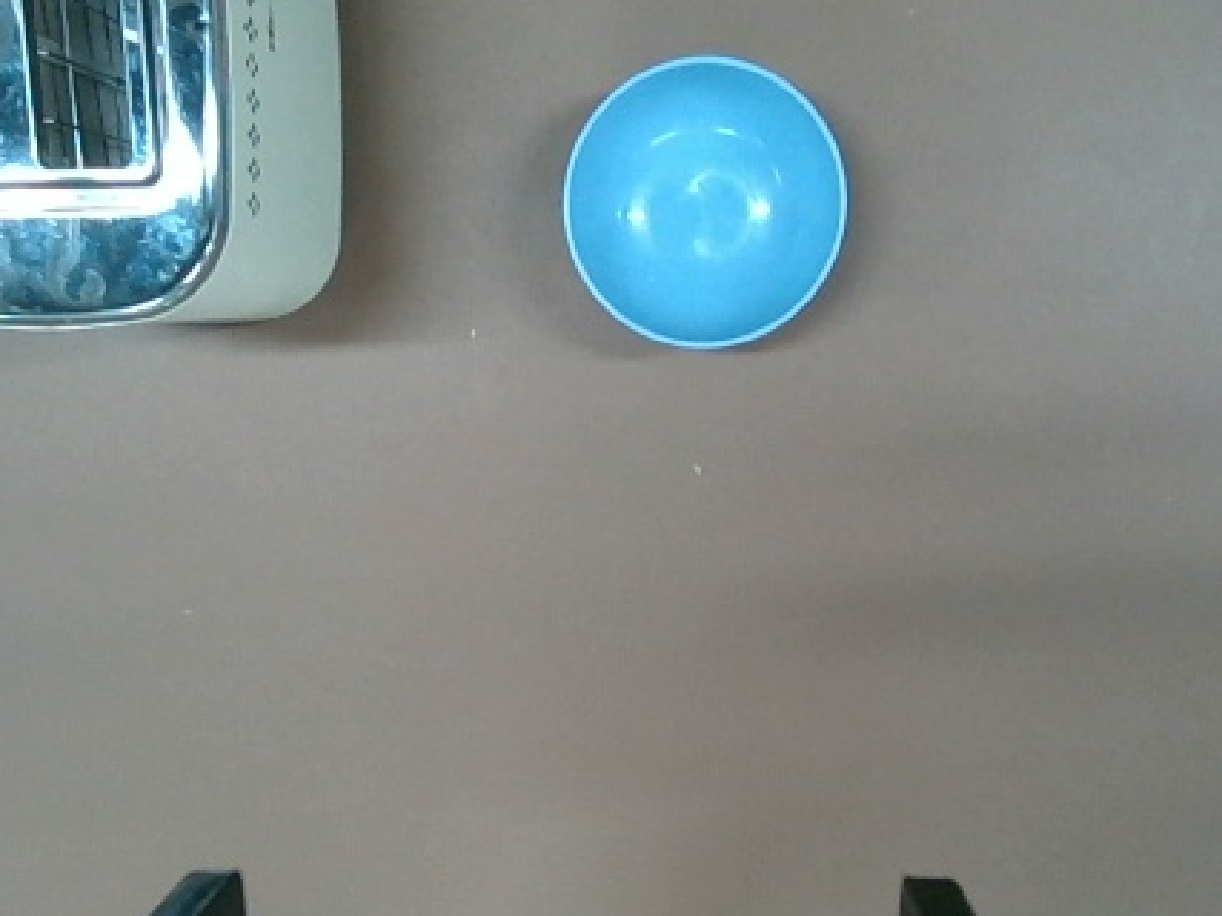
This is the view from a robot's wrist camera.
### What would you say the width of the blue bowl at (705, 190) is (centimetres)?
13.7cm

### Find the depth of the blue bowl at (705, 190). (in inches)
22.2in

